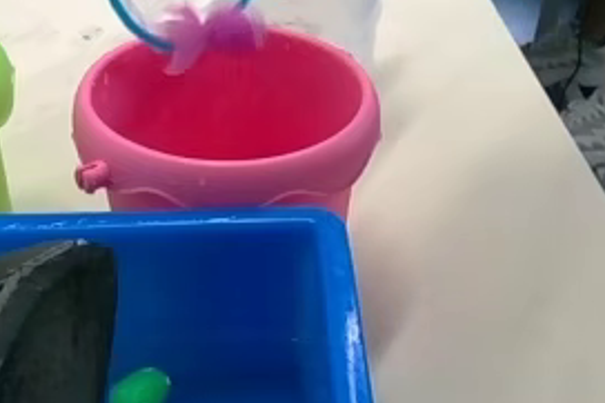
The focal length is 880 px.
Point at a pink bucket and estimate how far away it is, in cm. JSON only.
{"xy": [270, 128], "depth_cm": 34.8}
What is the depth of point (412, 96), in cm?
50.3
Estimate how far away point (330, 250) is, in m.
0.264
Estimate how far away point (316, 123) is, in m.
0.336
